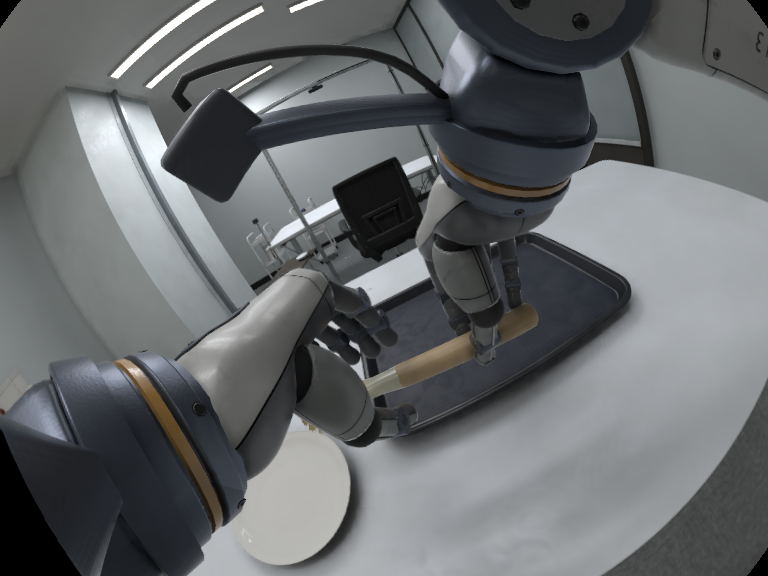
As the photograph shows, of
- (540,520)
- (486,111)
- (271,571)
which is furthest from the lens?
(271,571)

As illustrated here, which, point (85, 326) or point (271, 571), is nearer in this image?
point (271, 571)

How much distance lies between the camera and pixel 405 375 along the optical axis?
0.691 feet

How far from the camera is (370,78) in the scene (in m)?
3.15

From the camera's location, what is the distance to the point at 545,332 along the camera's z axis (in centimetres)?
32.9

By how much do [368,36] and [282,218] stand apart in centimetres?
302.3

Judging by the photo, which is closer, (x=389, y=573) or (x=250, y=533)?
(x=389, y=573)

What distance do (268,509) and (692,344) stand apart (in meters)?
0.57

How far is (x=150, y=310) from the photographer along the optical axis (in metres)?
1.35

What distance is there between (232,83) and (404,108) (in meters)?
3.89

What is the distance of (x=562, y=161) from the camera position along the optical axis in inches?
2.62

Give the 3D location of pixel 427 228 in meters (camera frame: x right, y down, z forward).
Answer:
(0.024, -0.033, 0.152)

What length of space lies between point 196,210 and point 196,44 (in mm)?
1514

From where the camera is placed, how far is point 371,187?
1.54 metres

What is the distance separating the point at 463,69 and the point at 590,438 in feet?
1.01

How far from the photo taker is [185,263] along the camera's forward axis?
1681 millimetres

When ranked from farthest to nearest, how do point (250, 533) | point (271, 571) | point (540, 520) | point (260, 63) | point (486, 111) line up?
point (260, 63)
point (250, 533)
point (271, 571)
point (540, 520)
point (486, 111)

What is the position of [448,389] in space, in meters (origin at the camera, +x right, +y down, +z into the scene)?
(0.082, 0.129, 0.333)

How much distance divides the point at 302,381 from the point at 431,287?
1.534ft

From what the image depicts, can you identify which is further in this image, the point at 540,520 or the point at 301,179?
the point at 301,179

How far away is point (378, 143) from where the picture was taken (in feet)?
11.80

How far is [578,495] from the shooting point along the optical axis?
0.16 m

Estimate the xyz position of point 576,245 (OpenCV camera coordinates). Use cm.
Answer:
(36.7, -8.1, 44.2)
